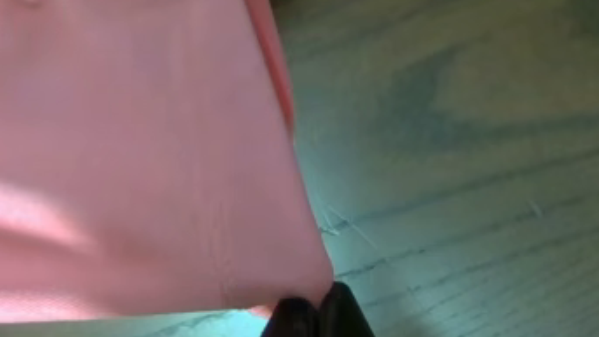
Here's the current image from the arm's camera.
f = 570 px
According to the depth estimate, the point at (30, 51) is 0.196 m from the camera.
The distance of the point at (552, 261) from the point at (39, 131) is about 0.206 m.
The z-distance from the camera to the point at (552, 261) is 0.235 m.
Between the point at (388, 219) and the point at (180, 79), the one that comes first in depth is the point at (180, 79).
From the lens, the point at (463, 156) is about 0.220 m away.
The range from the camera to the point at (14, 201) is 0.205 m.
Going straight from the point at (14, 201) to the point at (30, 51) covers 0.054 m.
